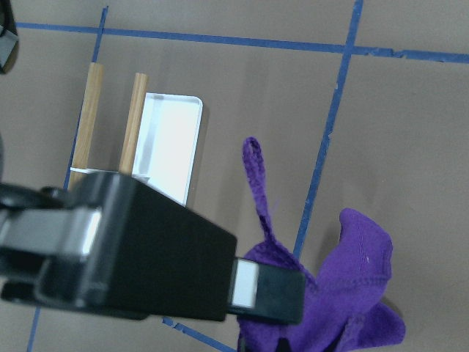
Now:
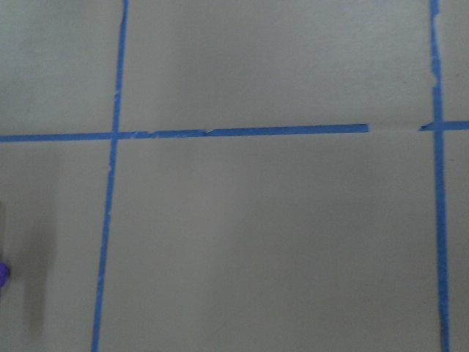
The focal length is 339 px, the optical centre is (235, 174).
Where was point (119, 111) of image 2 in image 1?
[359, 21]
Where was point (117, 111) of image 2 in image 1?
[357, 20]
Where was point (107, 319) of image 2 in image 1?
[309, 245]
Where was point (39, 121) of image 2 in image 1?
[258, 24]
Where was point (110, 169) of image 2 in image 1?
[337, 87]
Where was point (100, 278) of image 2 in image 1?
[307, 202]
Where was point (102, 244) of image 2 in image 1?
[315, 167]
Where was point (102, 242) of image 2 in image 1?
[316, 165]
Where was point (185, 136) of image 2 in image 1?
[444, 60]
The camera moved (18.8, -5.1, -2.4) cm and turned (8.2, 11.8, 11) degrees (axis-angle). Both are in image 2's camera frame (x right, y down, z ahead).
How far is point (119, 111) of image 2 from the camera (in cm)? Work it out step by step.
In image 1: (359, 21)
Lens distortion: small
Corrected for the turn = (359, 21) rotated by (-8.2, -11.8, -11) degrees = (257, 69)
Disparity in x = 257 - 119 = 138 px
Pixels from centre = 257 - 235 = 22 px
Depth = (focal length × move right - pixels from centre × move ahead) / disparity = (339 × 18.8 - 22 × (-2.4)) / 138 = (6373.2 - (-52.8)) / 138 = 6426 / 138 = 46.6 cm
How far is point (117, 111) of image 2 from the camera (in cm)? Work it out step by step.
In image 1: (357, 20)
Lens distortion: small
Corrected for the turn = (357, 20) rotated by (-8.2, -11.8, -11) degrees = (255, 68)
Disparity in x = 255 - 117 = 138 px
Pixels from centre = 255 - 235 = 20 px
Depth = (focal length × move right - pixels from centre × move ahead) / disparity = (339 × 18.8 - 20 × (-2.4)) / 138 = (6373.2 - (-48)) / 138 = 6421.2 / 138 = 46.5 cm
